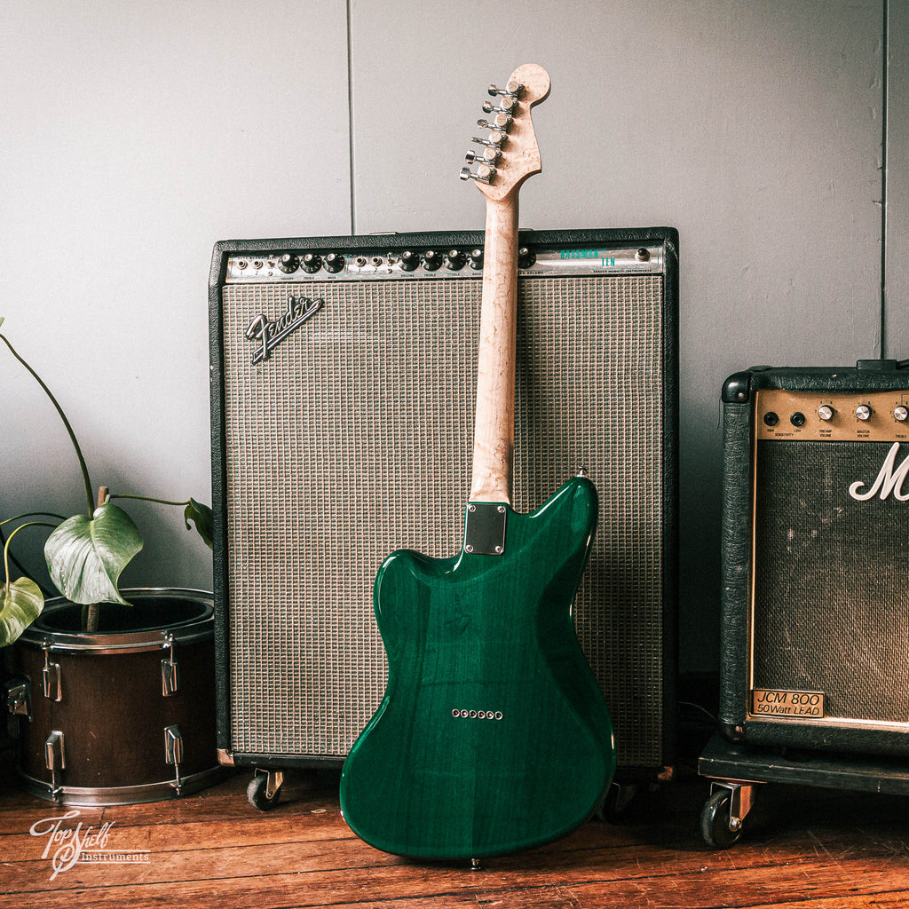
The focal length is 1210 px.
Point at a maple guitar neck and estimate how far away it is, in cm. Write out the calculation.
Location: (502, 293)
Opposite edges: (485, 500), (521, 67)
Apparent size = sqrt((521 - 485)^2 + (500 - 67)^2) = 434 px
Real size: about 58.4 cm
Depth = focal length * real size / apparent size = 1210 * 58.4 / 434 = 162.8 cm
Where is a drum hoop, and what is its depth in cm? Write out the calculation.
Location: (128, 638)
Opposite edges: (19, 640), (212, 616)
Apparent size = sqrt((212 - 19)^2 + (640 - 616)^2) = 194 px
Real size: about 28.2 cm
Depth = focal length * real size / apparent size = 1210 * 28.2 / 194 = 175.9 cm
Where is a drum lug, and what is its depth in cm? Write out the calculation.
Location: (54, 760)
Opposite edges: (54, 730), (55, 798)
Apparent size = sqrt((55 - 54)^2 + (798 - 730)^2) = 68 px
Real size: about 9.9 cm
Depth = focal length * real size / apparent size = 1210 * 9.9 / 68 = 176.2 cm
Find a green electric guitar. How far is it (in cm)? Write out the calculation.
Location: (488, 610)
Opposite edges: (471, 856), (526, 65)
Apparent size = sqrt((526 - 471)^2 + (856 - 65)^2) = 793 px
Real size: about 101.7 cm
Depth = focal length * real size / apparent size = 1210 * 101.7 / 793 = 155.2 cm
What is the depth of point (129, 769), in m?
1.762
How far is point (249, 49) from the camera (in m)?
2.022
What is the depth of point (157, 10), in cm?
202.6
